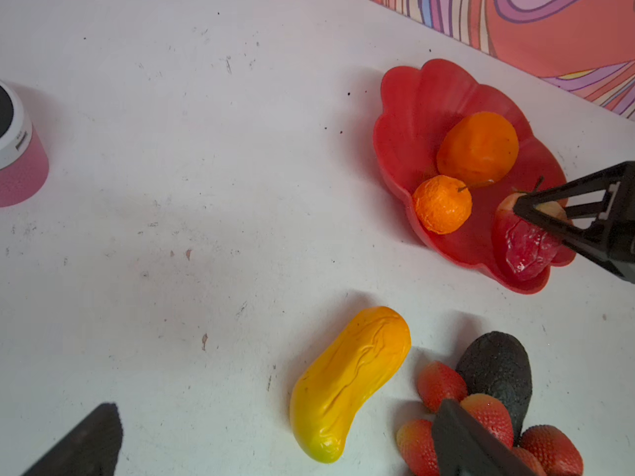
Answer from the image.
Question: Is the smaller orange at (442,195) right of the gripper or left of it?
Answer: Right

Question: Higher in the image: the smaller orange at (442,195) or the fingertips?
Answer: The smaller orange at (442,195)

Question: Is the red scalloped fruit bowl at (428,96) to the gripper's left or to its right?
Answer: Right

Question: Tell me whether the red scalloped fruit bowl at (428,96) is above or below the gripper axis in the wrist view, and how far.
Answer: Up by 4.9 cm

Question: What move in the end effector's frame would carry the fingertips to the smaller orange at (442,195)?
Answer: Right by 16.9 cm / down by 2.4 cm / forward by 23.9 cm

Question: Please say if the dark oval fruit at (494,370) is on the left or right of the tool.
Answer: Right

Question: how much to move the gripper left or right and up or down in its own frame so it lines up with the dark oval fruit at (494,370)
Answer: Right by 18.0 cm / down by 12.0 cm

